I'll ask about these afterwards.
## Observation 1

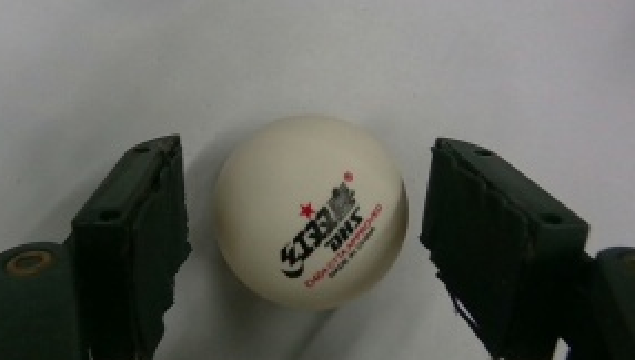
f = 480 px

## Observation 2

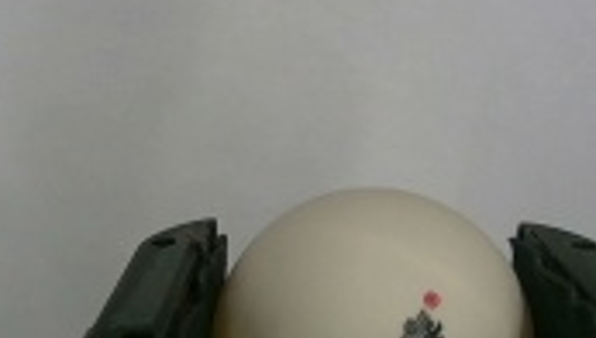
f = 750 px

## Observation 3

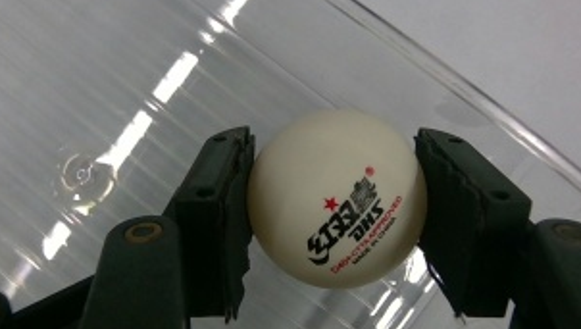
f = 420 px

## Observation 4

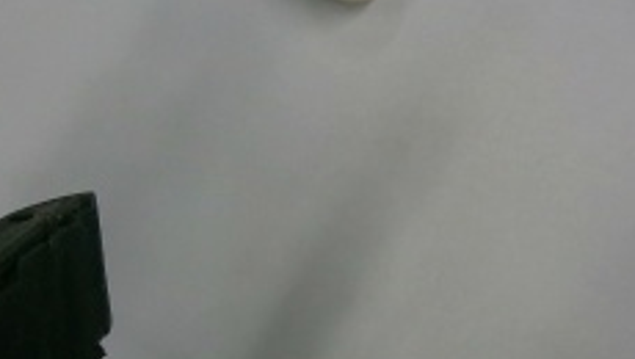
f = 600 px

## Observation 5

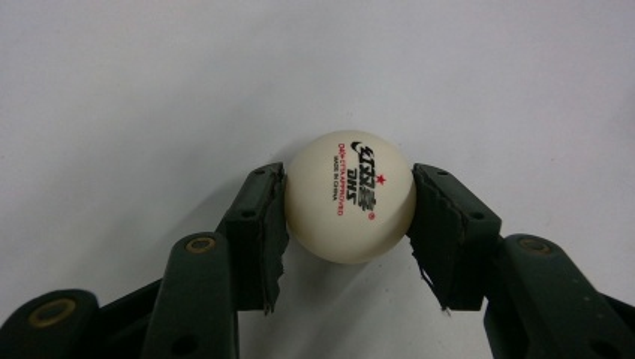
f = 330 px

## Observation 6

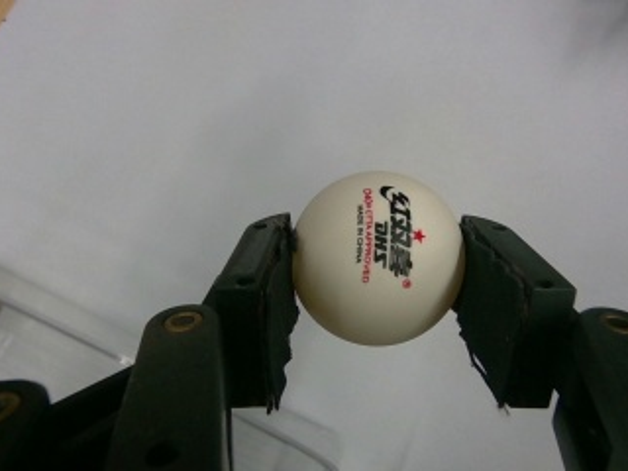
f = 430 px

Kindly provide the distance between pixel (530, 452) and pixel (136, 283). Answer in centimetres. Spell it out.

twenty-five centimetres

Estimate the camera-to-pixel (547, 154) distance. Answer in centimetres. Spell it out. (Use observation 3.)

fifteen centimetres

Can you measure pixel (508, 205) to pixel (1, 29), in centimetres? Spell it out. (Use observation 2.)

sixteen centimetres

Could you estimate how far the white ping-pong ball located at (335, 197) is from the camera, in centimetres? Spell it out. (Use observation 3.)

seven centimetres

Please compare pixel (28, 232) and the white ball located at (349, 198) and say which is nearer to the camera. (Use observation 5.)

the white ball located at (349, 198)

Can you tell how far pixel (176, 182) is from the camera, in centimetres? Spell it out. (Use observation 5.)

twelve centimetres

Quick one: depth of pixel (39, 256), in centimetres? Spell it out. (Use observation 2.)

twenty-two centimetres

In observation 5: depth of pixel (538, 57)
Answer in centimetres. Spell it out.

fourteen centimetres

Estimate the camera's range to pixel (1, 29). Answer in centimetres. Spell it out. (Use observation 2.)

twenty-three centimetres

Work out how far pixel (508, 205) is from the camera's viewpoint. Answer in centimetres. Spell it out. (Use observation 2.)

twenty-two centimetres

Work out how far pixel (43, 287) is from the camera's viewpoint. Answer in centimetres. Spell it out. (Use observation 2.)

twenty-one centimetres

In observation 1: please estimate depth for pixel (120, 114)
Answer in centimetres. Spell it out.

twelve centimetres

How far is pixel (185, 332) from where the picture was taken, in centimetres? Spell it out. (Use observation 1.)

eleven centimetres

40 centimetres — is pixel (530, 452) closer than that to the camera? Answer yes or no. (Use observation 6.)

yes

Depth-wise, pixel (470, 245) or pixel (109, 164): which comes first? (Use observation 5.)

pixel (470, 245)

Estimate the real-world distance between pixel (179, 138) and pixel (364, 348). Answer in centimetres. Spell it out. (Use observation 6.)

eighteen centimetres

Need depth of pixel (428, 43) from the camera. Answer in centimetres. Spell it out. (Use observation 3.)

fifteen centimetres

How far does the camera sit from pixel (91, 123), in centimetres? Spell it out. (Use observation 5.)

twelve centimetres

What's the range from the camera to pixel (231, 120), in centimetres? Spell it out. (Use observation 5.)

twelve centimetres

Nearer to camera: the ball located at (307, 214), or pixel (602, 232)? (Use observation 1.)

the ball located at (307, 214)

